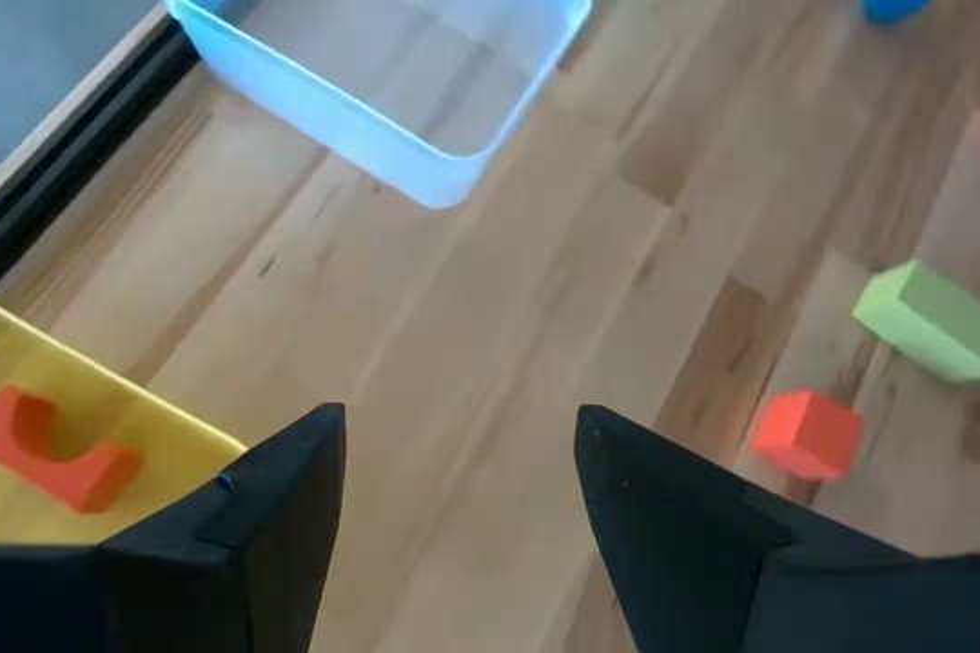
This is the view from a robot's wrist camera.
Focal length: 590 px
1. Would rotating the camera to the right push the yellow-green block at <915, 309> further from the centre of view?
No
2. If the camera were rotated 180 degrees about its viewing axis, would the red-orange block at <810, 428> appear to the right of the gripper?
No
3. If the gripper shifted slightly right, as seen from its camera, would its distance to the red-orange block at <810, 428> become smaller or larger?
Smaller
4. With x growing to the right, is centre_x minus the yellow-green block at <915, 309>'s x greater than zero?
No
